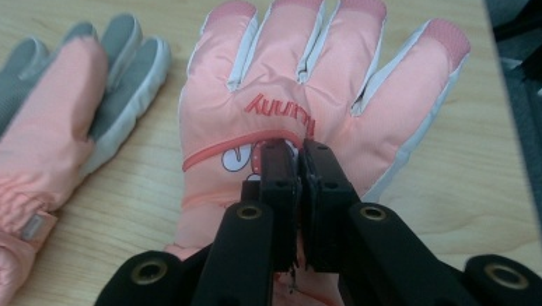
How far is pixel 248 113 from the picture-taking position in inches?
4.69

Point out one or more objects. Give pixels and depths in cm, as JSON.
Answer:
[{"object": "pale wooden tabletop", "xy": [457, 194], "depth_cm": 20.7}]

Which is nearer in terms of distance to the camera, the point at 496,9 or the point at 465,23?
the point at 465,23

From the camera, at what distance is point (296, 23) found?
0.167 metres

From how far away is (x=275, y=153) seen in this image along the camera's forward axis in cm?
9.9

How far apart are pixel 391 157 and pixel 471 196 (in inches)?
4.64

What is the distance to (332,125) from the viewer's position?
0.423ft

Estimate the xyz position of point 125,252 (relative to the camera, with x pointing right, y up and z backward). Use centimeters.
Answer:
(-8.5, -5.8, -17.5)

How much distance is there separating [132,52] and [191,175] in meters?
0.134

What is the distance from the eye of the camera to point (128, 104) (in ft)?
0.649

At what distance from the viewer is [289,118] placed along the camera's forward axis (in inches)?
4.55

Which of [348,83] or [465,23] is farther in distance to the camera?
[465,23]

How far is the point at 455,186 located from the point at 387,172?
11.1cm

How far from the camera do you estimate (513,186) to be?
0.212 m

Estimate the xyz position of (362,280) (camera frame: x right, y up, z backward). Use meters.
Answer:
(0.020, -0.028, -0.067)

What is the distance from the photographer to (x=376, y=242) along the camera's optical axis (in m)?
0.060

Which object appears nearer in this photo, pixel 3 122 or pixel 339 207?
pixel 339 207
